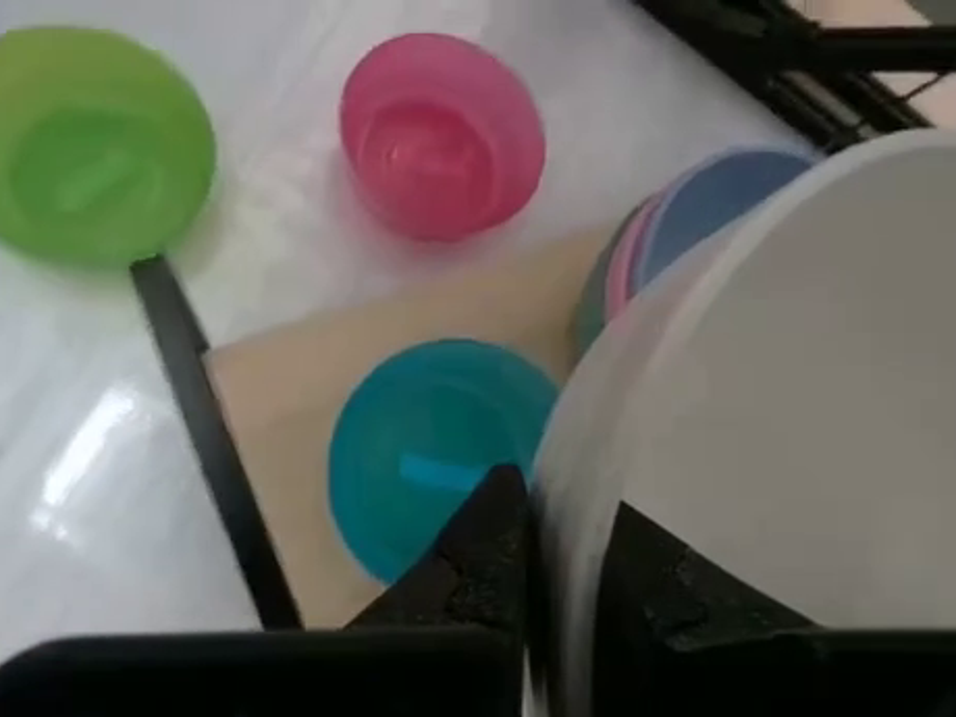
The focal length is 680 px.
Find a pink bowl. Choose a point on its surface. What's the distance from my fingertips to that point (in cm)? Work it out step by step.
Where the fingertips would meet: at (539, 498), depth ~ 11.0 cm
Pink bowl: at (441, 127), depth ~ 41.5 cm
Forward = object depth - fingertip depth = 41.5 - 11.0 = 30.5 cm
Right of the fingertips ~ -3.2 cm
Down from the fingertips ~ -17.5 cm
Straight-line distance = sqrt(forward**2 + right**2 + down**2) = sqrt(30.5**2 + (-3.2)**2 + (-17.5)**2) = 35.3 cm
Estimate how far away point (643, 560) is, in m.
0.072
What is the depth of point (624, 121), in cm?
48.3
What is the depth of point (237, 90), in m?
0.390
